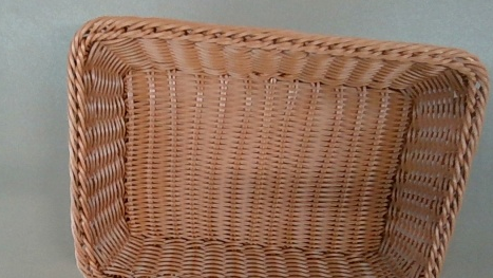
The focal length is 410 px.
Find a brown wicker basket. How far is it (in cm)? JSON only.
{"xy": [257, 165], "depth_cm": 41.4}
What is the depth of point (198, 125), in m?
0.402
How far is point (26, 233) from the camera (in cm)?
44.6
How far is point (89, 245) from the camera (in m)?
0.384
